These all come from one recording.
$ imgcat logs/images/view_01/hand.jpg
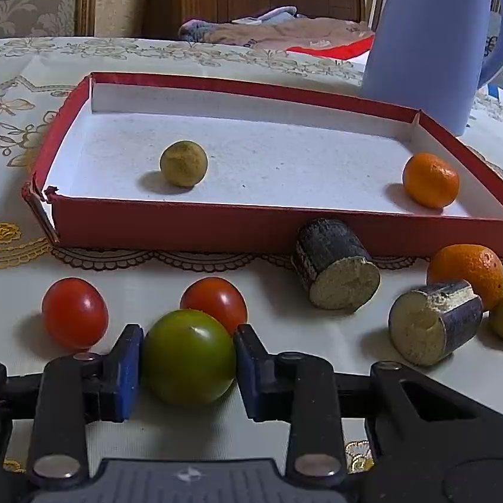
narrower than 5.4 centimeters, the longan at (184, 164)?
yes
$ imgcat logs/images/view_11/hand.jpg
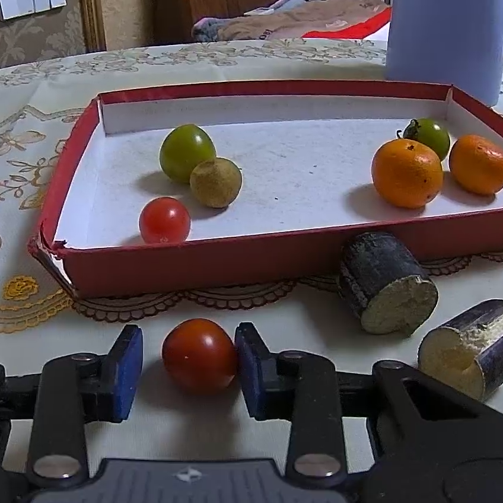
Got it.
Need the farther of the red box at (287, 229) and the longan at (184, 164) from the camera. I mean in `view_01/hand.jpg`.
The longan.
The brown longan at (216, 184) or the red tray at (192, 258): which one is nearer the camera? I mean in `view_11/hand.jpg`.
The red tray is nearer the lens.
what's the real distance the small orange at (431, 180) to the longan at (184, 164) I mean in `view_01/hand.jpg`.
Estimated: 17.2 centimeters.
